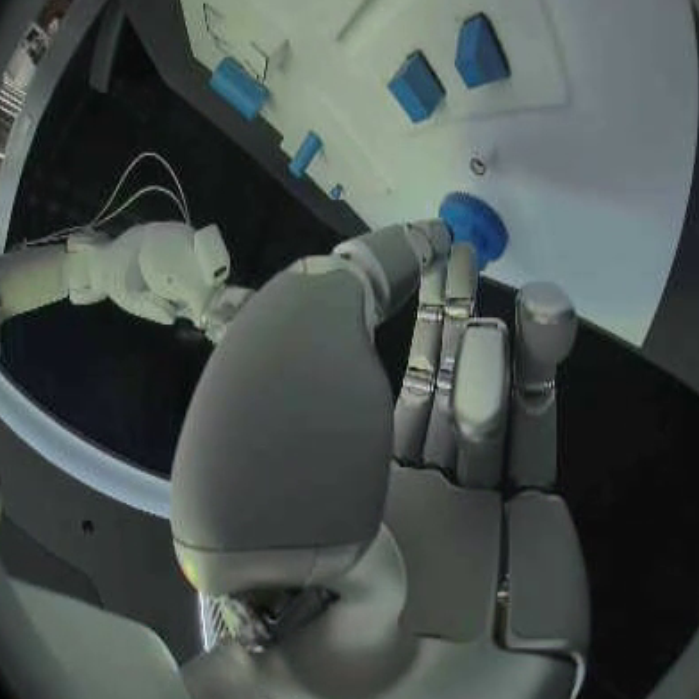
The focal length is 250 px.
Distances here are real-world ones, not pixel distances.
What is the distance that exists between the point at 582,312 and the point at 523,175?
11.9 centimetres

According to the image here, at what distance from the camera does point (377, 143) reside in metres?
0.157

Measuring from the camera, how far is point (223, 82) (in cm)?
16.3

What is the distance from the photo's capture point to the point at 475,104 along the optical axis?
0.245 feet

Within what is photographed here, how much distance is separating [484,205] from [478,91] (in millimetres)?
76

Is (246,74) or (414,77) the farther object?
(246,74)

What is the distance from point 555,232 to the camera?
0.340 ft

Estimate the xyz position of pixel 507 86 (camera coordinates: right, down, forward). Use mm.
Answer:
(59, -81, 57)

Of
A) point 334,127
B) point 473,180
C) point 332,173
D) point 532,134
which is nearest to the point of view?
point 532,134

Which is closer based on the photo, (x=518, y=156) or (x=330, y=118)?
(x=518, y=156)

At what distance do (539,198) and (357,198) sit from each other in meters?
0.236

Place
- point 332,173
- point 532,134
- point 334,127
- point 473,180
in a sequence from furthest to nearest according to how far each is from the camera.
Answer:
point 332,173
point 334,127
point 473,180
point 532,134

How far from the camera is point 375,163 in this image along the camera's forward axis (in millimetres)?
186

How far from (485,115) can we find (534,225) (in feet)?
0.231

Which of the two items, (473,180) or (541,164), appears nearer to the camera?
(541,164)

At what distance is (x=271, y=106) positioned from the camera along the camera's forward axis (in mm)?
209

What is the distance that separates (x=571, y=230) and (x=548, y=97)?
0.072 meters

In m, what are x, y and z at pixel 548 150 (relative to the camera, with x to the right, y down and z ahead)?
(0.087, -0.069, 0.068)

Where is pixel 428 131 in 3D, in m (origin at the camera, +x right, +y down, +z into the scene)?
(0.045, -0.102, 0.112)

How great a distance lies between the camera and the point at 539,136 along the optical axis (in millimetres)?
66

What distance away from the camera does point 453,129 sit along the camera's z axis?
0.322 ft

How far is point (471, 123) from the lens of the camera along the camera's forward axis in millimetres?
88

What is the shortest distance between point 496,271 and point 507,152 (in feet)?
0.416
